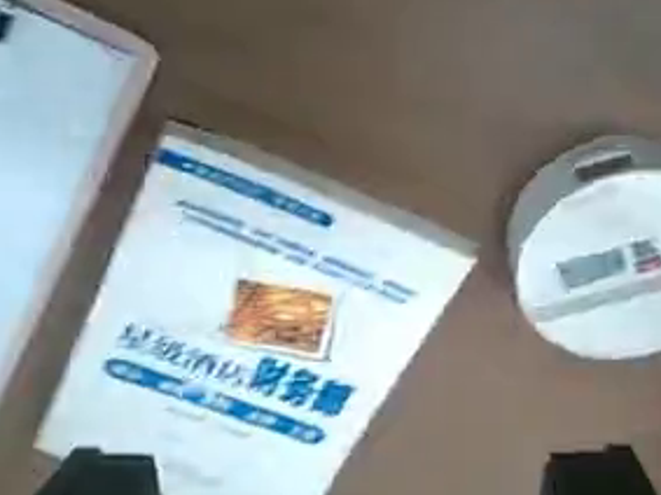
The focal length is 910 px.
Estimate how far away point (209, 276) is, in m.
0.474
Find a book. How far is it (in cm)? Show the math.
Pixel: (260, 325)
Edge pixels: (104, 281), (388, 394)
Apparent span = √((388 - 104)² + (394 - 281)²) = 306 px
Real span ≈ 16.9 cm
Distance = focal length × real span / apparent span = 910 × 16.9 / 306 = 50.3 cm
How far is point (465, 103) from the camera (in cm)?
44.3
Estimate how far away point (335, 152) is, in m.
0.454
